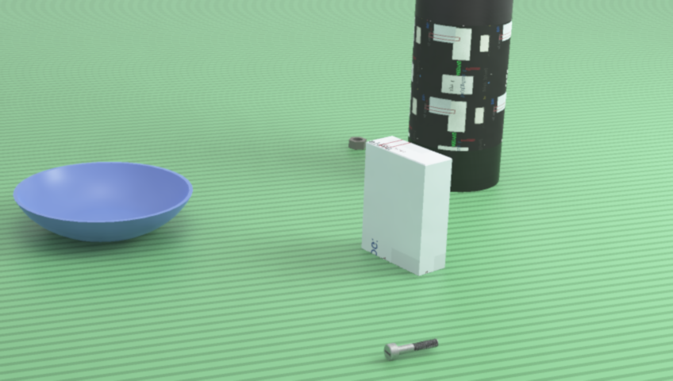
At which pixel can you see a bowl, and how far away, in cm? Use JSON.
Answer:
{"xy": [103, 199], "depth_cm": 111.5}

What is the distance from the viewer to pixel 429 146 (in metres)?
1.177

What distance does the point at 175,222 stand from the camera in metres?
1.089

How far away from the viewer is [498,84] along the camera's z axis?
1.163 meters

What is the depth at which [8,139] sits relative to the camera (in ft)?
4.222

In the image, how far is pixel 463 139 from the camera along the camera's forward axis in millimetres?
1166

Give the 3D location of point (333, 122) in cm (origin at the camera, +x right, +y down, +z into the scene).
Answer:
(-0.3, -7.2, 137.7)

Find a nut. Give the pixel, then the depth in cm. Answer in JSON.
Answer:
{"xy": [357, 143], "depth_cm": 128.9}

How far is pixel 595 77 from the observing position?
159.3cm

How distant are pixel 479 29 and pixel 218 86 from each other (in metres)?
0.451

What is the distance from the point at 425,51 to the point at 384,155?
7.31 inches

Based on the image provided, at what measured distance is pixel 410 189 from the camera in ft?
3.236

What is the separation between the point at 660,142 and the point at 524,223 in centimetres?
30.3

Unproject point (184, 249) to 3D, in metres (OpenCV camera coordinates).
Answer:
(-0.122, 0.047, 1.035)

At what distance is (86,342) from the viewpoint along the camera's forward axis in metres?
0.876

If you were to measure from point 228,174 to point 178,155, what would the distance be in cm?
7.4

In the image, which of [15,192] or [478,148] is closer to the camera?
[15,192]

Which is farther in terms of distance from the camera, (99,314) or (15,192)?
(15,192)

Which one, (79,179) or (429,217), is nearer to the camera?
(429,217)
